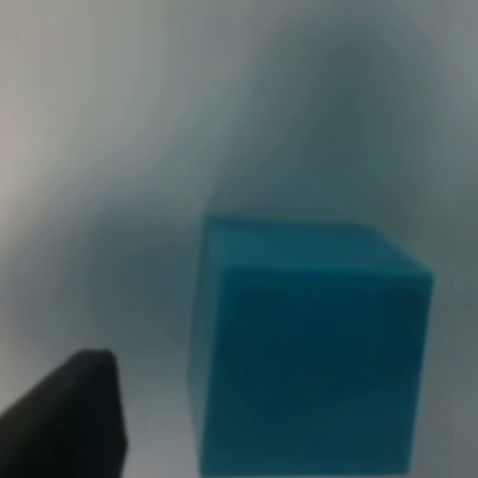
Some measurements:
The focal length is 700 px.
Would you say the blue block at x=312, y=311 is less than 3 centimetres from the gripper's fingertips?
Yes
